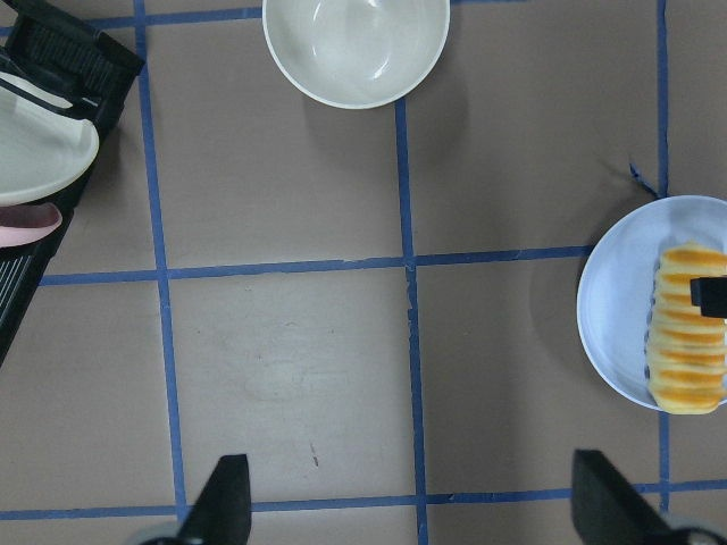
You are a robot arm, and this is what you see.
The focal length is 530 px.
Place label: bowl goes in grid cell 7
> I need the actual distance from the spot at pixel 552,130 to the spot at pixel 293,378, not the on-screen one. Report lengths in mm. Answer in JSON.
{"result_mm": 342}
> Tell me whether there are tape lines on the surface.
Yes, blue tape lines run across the surface.
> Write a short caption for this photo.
Dishes and bread on a taped grid
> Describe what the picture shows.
A tabletop marked with a blue tape grid holds a white bowl, a plate with a bread-like item on it, and a black rack holding dishes, with dark gripper fingers at the bottom edge.
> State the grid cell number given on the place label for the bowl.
Grid cell 7
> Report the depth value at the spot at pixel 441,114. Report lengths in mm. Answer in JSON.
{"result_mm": 492}
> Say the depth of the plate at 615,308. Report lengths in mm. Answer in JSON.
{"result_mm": 504}
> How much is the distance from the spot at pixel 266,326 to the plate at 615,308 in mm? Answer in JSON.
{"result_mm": 336}
